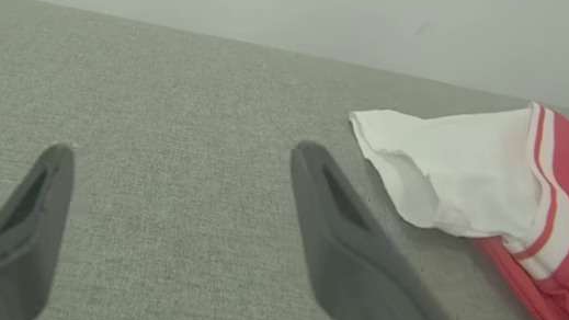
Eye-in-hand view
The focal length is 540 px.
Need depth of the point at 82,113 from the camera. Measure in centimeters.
about 28.7 centimeters
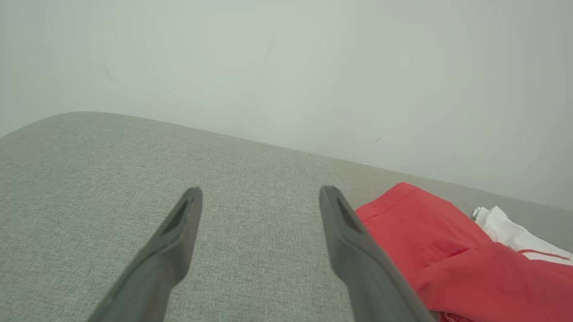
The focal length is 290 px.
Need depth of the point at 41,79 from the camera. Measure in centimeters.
about 57.2 centimeters
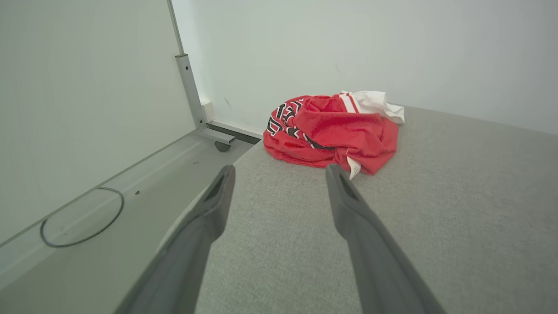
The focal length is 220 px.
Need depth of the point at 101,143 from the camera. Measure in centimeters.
about 66.0 centimeters
